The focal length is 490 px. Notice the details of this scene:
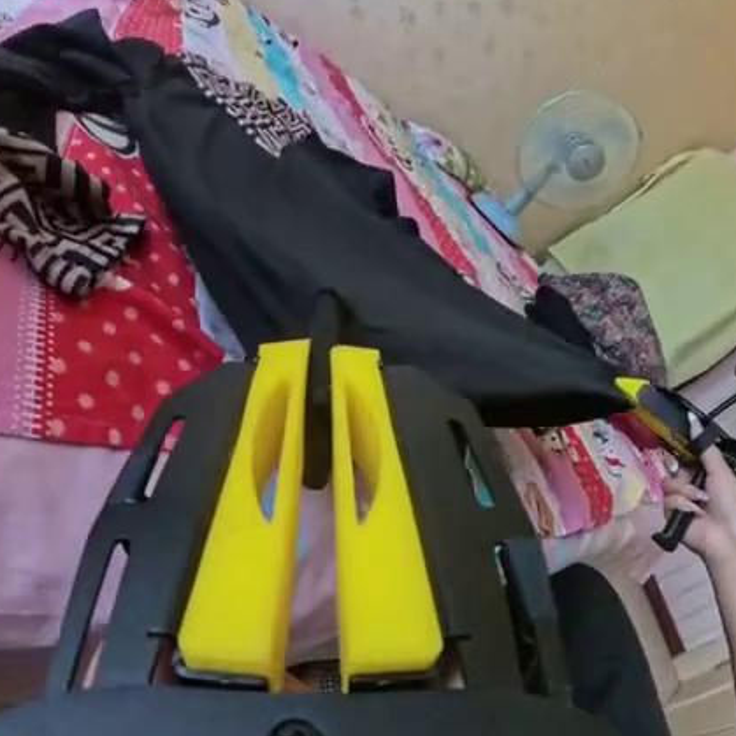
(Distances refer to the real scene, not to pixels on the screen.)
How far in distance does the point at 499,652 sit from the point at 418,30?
201.9 centimetres

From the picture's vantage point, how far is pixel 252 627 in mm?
63

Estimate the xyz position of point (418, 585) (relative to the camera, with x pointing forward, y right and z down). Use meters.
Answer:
(0.072, 0.008, 0.033)

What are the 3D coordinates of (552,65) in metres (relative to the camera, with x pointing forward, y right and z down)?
(1.839, 0.823, -1.285)

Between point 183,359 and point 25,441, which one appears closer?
point 25,441

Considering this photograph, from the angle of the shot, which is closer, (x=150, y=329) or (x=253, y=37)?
(x=150, y=329)

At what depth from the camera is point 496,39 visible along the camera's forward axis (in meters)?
1.697

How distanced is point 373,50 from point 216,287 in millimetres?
1699

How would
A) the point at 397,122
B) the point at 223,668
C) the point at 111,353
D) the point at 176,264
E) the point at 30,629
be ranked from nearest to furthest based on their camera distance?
the point at 223,668
the point at 30,629
the point at 111,353
the point at 176,264
the point at 397,122

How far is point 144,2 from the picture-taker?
738 millimetres

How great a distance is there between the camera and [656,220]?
242.3 cm

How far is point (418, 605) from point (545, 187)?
2023 millimetres

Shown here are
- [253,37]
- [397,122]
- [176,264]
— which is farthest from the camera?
[397,122]

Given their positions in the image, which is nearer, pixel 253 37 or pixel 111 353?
pixel 111 353

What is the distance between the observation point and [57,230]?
0.871ft

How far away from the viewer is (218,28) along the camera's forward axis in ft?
3.076

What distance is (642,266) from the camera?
7.857 feet

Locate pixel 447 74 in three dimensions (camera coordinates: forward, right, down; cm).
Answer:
(177.7, 33.9, -116.4)

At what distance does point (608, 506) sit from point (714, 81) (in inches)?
103.97

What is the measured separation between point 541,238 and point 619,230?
44.2 cm

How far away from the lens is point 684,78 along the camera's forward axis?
2.004 m

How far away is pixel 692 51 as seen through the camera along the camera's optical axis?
1884mm

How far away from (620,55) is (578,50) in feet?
0.831
